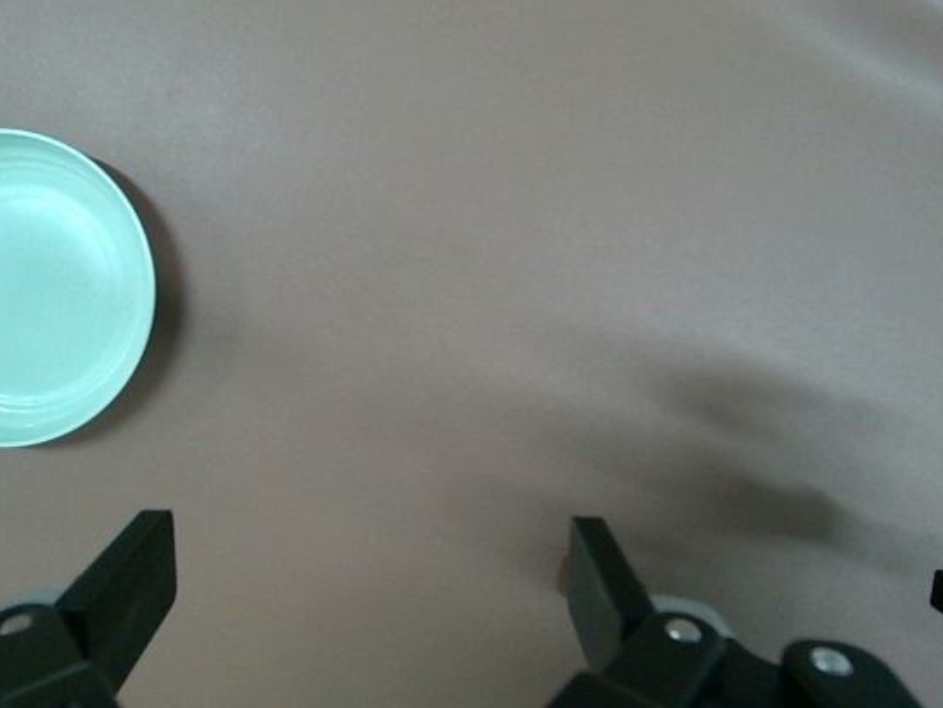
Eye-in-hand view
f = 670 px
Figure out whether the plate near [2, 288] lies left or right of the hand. For the plate near [2, 288], it's left.
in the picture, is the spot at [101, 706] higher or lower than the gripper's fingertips The spot at [101, 706] is lower in the picture.
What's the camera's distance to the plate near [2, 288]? Approximately 43.2 cm.
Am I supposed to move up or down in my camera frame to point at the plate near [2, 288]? Up, as the camera sees it.
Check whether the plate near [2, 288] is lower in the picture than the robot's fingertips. No.
